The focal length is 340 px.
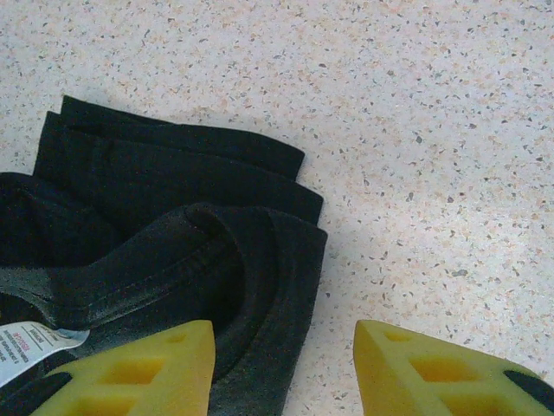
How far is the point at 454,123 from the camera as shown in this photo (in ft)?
0.599

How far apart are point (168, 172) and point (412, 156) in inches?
5.50

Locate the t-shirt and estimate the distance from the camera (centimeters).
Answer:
(173, 186), 20.1 centimeters

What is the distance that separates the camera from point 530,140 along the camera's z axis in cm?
17.4

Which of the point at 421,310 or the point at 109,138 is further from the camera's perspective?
the point at 109,138

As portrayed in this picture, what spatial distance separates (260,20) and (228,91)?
0.163 ft

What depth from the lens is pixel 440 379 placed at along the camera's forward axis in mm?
72

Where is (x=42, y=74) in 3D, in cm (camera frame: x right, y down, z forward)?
(-17.0, -9.9, 24.3)

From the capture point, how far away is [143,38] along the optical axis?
229 millimetres

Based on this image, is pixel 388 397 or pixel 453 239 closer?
pixel 388 397

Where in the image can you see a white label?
(30,347)

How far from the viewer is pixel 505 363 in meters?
0.066

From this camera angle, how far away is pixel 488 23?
185mm

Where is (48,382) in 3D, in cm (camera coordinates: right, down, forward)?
(-4.2, 3.1, 6.1)

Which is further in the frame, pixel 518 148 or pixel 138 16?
pixel 138 16

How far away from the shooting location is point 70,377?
63mm

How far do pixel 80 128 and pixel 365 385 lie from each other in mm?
222

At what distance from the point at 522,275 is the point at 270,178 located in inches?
5.44

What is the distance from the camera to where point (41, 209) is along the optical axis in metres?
0.201
